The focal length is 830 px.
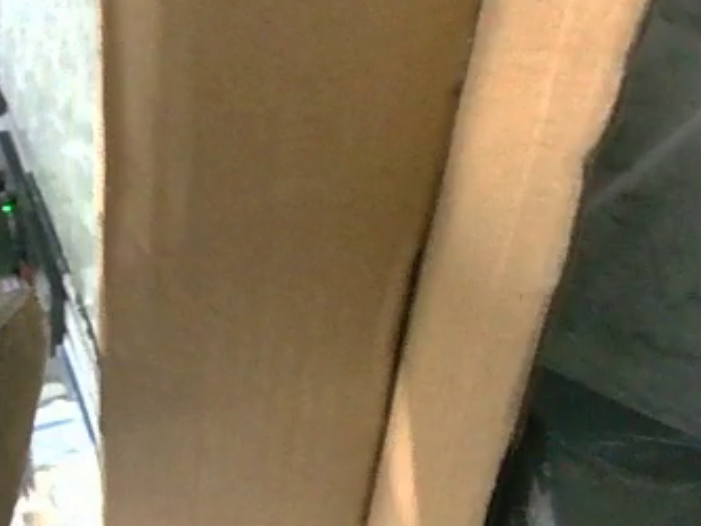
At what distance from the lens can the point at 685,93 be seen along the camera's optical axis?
0.402 ft

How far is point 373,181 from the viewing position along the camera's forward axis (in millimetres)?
85

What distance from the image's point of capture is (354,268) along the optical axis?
90 mm

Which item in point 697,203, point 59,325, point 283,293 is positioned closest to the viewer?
point 283,293

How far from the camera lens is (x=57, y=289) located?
52.6 centimetres

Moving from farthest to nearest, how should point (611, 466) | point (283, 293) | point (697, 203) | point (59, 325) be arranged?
point (59, 325), point (697, 203), point (283, 293), point (611, 466)

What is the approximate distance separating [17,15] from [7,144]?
0.116 meters

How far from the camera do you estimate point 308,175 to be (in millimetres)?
84

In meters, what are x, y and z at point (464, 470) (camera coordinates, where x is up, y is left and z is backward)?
(-0.021, -0.011, -0.087)

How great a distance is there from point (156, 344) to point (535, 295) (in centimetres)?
4.2

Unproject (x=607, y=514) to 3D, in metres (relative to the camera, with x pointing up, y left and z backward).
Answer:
(-0.020, -0.020, -0.069)

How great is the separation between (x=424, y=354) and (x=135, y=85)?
41 millimetres

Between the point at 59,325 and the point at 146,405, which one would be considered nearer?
the point at 146,405

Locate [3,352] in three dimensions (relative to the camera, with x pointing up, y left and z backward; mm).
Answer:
(-14, 53, -122)

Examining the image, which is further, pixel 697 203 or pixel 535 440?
pixel 697 203

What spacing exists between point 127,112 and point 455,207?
33 millimetres

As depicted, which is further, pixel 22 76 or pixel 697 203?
pixel 22 76

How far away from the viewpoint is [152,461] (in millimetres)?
99

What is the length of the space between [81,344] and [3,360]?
406mm

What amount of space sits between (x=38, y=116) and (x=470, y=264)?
511 mm

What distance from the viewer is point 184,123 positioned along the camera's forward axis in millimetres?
79

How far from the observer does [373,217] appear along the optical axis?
0.285 ft

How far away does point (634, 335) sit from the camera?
0.138 meters
